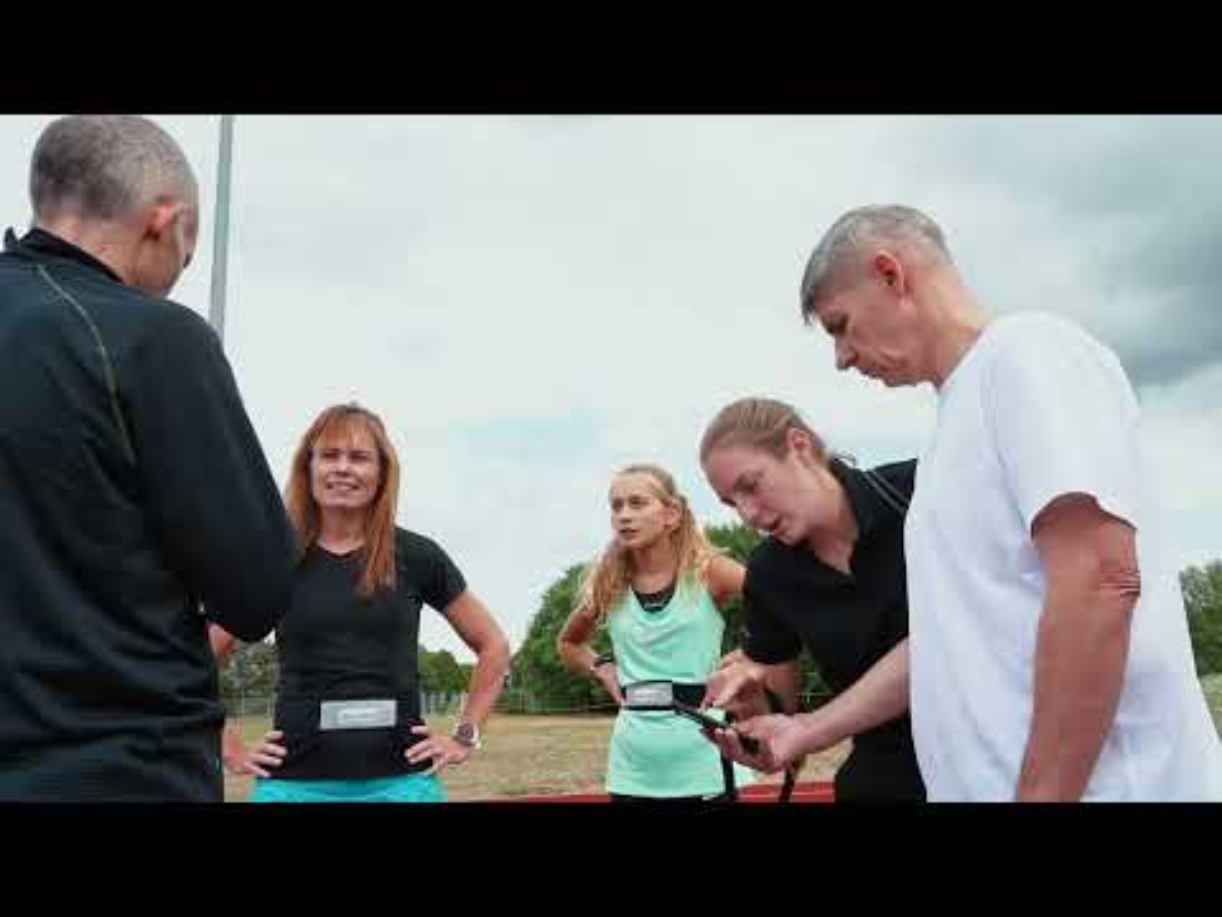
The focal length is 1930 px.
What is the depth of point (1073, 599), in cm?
242.2
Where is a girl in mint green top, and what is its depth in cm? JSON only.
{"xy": [655, 635], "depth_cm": 428.4}
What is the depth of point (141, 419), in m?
2.58
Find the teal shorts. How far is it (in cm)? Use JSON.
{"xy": [350, 790], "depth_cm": 362.6}
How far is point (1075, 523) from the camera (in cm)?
244.1
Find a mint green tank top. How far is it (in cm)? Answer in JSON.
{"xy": [665, 732], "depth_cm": 418.5}
